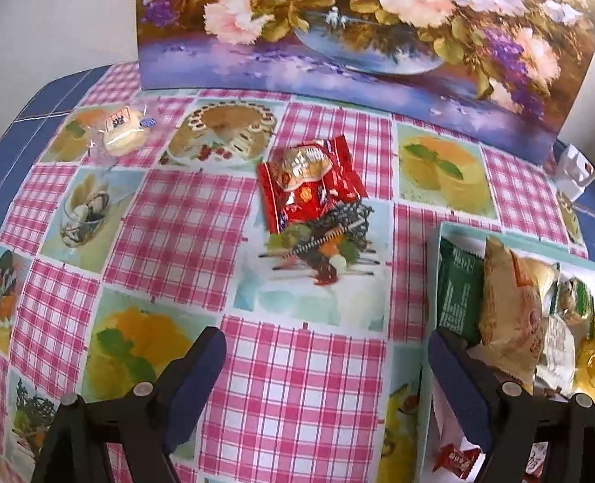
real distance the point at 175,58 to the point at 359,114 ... 0.256m
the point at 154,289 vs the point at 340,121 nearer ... The point at 154,289
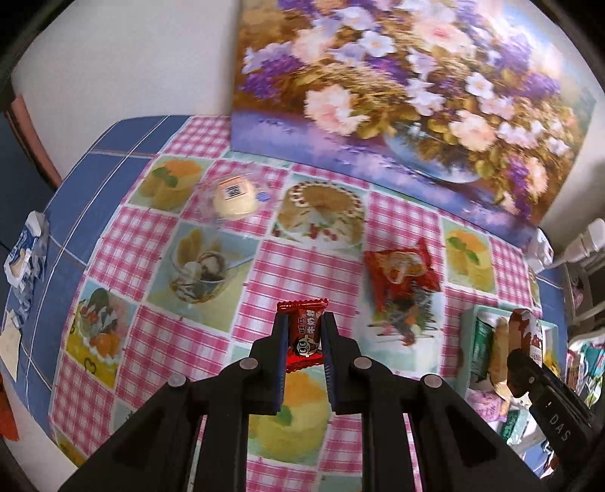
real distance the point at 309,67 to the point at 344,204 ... 0.202m
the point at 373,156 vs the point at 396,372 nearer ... The point at 396,372
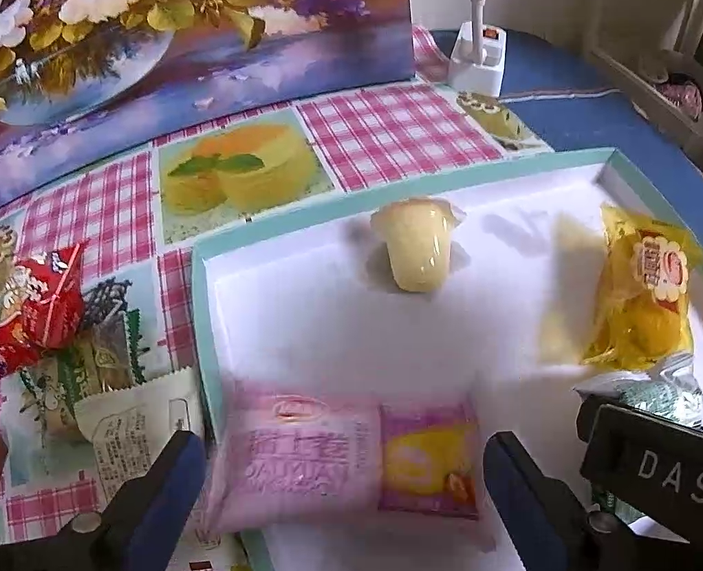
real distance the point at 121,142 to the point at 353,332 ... 0.264m
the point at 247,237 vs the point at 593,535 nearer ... The point at 593,535
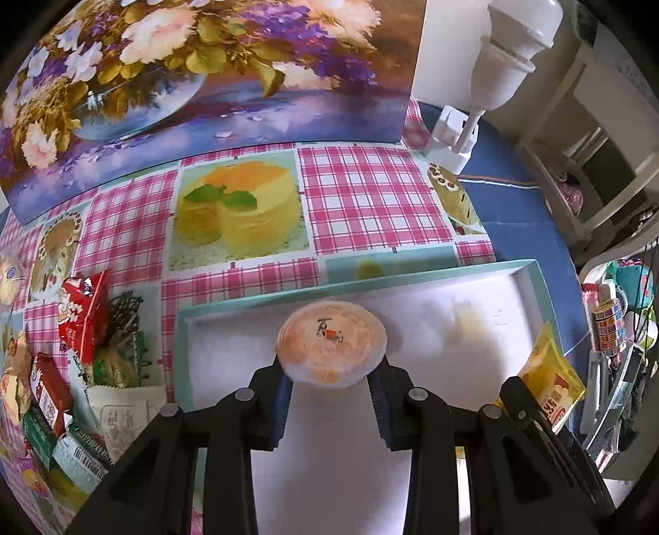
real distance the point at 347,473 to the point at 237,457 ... 0.123m
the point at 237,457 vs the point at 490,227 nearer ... The point at 237,457
